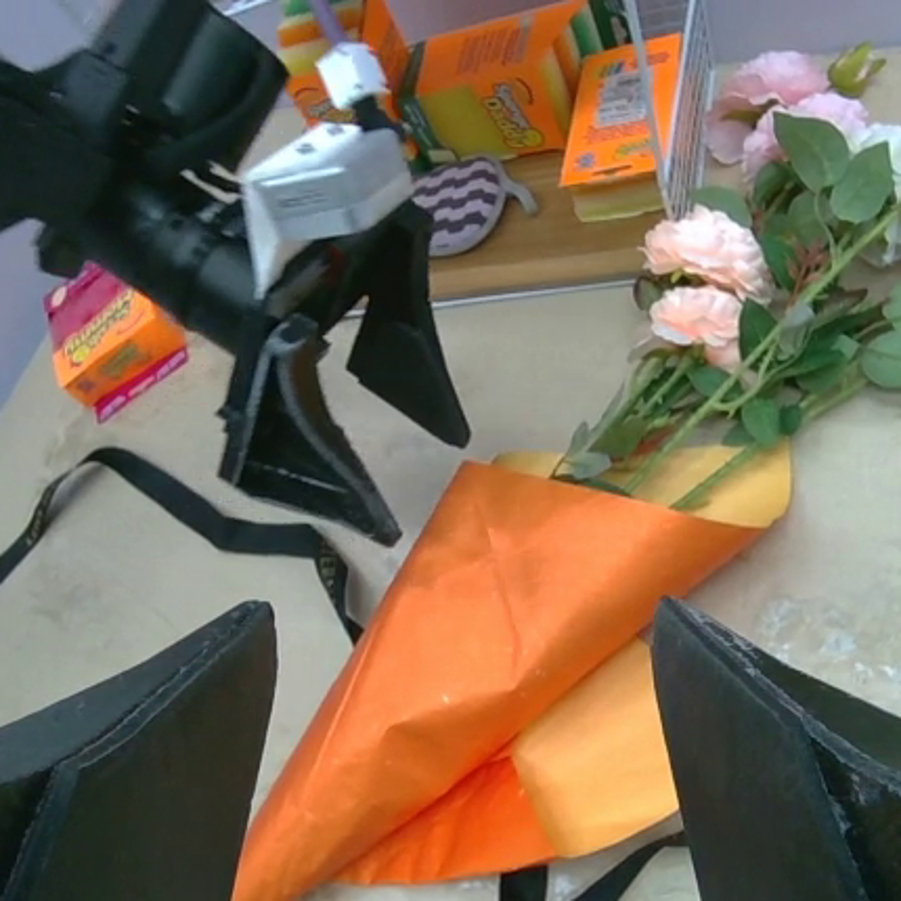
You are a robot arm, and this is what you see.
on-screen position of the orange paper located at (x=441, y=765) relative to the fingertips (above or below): below
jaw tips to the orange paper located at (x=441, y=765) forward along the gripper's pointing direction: 3 inches
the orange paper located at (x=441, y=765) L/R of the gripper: left
